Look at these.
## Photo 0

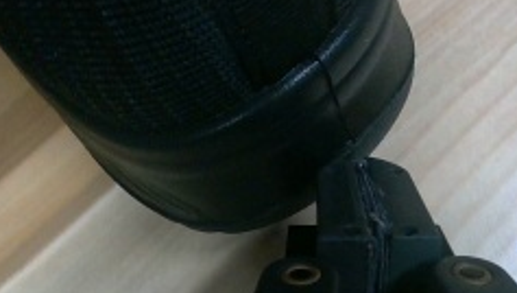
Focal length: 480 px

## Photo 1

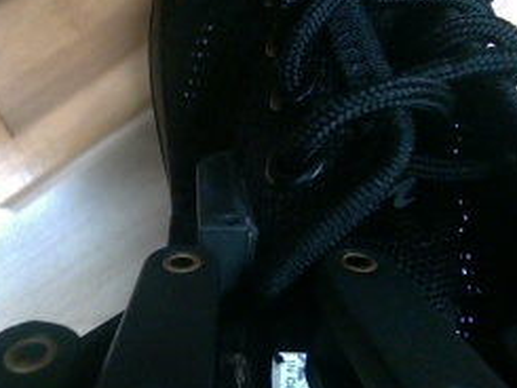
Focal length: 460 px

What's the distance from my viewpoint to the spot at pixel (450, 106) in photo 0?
5.4 inches.

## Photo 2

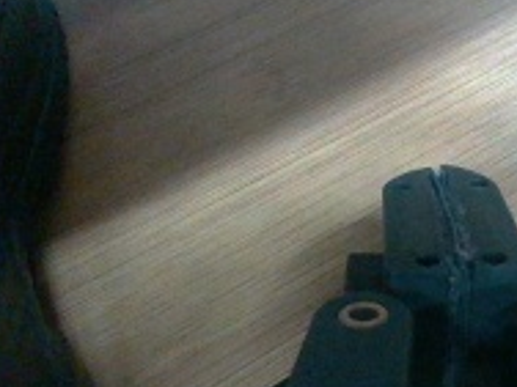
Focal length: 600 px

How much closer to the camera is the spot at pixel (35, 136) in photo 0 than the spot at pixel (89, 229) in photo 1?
1.2 inches.

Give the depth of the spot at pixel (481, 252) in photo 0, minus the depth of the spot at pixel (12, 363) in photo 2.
1.0 inches.

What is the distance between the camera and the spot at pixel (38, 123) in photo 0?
6.2 inches.

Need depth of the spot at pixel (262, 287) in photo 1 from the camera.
3.3 inches.

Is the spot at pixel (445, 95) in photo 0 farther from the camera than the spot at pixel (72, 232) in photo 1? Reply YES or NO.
NO.

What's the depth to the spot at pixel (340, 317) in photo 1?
2.7 inches.

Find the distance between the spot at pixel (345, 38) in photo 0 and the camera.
3.9 inches.

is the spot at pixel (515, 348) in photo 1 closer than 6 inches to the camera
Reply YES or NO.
YES.

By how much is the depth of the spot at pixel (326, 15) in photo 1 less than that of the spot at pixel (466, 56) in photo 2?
1.5 inches.

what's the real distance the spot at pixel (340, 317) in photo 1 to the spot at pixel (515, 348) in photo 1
0.9 inches.

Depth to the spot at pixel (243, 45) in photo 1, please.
4.7 inches.

